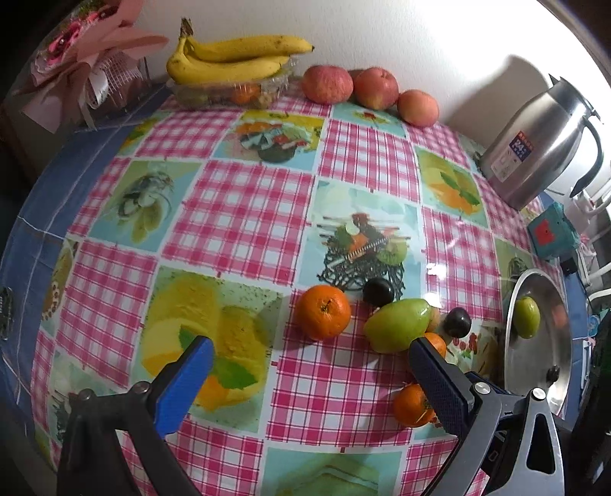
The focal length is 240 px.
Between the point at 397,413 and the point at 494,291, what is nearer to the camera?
the point at 397,413

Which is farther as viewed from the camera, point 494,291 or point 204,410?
point 494,291

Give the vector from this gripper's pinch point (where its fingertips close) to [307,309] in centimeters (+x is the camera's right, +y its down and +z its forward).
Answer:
(-0.1, -0.7, 2.6)

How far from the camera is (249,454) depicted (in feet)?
0.439

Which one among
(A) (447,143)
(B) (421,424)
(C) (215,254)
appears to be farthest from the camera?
(A) (447,143)

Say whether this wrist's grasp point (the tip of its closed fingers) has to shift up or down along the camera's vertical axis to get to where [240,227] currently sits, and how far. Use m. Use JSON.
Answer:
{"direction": "up", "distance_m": 0.072}

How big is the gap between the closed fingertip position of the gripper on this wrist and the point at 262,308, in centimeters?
6.3

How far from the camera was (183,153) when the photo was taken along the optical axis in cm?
22.9

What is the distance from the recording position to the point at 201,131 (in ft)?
0.805

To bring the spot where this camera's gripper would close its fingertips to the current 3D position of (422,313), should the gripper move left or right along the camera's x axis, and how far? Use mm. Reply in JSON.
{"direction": "right", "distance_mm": 84}

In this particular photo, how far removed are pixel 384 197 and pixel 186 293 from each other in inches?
8.62

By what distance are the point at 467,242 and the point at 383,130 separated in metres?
0.199

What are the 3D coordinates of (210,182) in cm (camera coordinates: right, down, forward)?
(-10.5, -9.1, 21.9)

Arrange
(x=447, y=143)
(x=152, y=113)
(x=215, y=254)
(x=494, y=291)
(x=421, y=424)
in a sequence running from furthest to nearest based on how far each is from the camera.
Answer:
1. (x=447, y=143)
2. (x=152, y=113)
3. (x=494, y=291)
4. (x=215, y=254)
5. (x=421, y=424)

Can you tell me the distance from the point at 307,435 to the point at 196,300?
0.140 m

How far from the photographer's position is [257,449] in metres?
0.137

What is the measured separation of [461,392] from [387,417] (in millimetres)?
126

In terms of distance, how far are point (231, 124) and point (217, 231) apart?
0.543ft

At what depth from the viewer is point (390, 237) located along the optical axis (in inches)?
8.72

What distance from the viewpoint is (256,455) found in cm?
13.5

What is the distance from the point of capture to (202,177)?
0.721 ft

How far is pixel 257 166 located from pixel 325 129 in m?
0.113

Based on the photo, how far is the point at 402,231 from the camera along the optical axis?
22.7 centimetres

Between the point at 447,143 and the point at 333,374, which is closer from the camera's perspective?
the point at 333,374

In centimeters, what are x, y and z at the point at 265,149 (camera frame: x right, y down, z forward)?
(-5.0, -13.7, 24.2)

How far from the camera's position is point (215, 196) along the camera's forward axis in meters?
0.214

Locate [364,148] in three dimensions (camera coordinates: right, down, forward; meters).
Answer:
(0.069, -0.152, 0.264)
